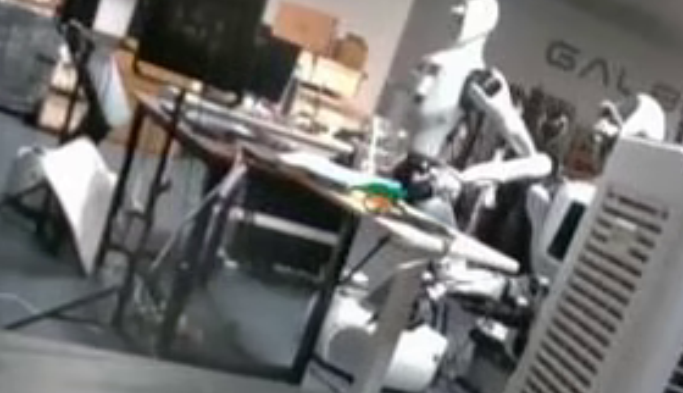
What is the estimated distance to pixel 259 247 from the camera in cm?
421.2

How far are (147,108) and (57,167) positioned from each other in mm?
475

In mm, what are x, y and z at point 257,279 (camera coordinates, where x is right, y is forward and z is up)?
(-422, 3937, -414)

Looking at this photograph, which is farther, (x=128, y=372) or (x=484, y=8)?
(x=484, y=8)

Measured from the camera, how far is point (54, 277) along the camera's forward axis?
2980 mm

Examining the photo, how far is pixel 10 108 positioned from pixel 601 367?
5357 millimetres

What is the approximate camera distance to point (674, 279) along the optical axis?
138.8 cm

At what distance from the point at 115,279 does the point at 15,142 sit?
2315mm

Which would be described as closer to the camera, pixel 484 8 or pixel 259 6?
pixel 259 6

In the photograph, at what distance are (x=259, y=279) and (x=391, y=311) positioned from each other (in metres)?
2.096

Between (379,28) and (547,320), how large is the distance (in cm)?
585.9

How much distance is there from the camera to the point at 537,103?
23.852ft

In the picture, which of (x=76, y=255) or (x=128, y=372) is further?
(x=76, y=255)

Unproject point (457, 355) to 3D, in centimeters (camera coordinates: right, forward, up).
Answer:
(49.4, 349.1, -68.9)

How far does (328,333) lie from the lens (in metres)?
3.086

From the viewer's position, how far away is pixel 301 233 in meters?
4.195

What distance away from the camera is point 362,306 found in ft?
10.550

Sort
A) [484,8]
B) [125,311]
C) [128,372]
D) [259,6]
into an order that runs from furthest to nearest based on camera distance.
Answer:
[484,8], [125,311], [259,6], [128,372]

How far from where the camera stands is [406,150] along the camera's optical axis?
3134mm

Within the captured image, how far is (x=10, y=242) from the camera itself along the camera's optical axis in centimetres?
318.0

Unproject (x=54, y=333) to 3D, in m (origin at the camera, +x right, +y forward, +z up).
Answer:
(-0.914, 2.444, -0.433)

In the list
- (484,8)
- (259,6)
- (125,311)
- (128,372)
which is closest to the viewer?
(128,372)

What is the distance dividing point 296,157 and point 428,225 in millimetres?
499
